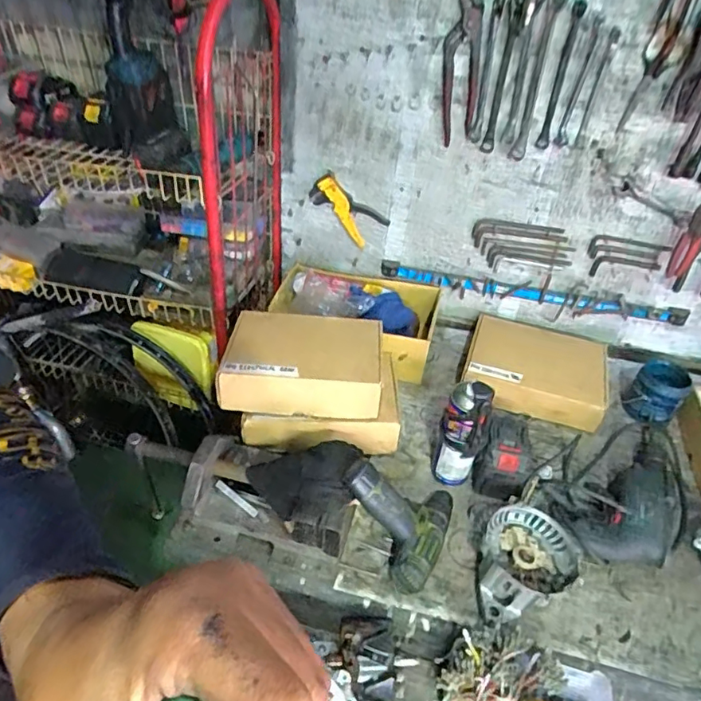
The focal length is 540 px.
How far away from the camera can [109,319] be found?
1.223 metres

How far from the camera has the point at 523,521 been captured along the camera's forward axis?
33.45 inches

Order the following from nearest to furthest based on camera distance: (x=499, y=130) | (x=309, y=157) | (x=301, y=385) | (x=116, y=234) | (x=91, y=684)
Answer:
(x=91, y=684) → (x=301, y=385) → (x=499, y=130) → (x=309, y=157) → (x=116, y=234)

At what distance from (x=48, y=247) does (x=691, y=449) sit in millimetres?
1422

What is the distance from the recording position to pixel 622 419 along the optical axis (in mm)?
1109

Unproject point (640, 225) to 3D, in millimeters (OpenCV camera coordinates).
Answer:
(563, -244, 1053)

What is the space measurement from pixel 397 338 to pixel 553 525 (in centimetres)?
43.9

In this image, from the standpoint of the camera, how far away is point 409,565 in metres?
0.760

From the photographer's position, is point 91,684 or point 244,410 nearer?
point 91,684

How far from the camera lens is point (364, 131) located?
1092 millimetres

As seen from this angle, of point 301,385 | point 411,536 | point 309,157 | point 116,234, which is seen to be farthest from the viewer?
point 116,234

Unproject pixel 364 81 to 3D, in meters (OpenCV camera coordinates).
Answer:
(0.027, -0.512, 1.032)

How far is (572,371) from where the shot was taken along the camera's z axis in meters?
1.075

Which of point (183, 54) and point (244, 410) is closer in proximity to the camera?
point (244, 410)

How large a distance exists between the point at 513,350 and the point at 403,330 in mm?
233

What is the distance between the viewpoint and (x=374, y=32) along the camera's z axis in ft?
3.187

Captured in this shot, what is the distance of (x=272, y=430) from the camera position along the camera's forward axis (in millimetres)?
936

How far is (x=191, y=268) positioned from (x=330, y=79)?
1.526ft

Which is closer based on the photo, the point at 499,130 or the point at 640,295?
the point at 499,130

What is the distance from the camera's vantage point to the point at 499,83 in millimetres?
956

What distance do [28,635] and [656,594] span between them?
0.892 m

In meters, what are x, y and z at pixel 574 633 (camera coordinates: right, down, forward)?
(0.319, 0.403, 0.772)
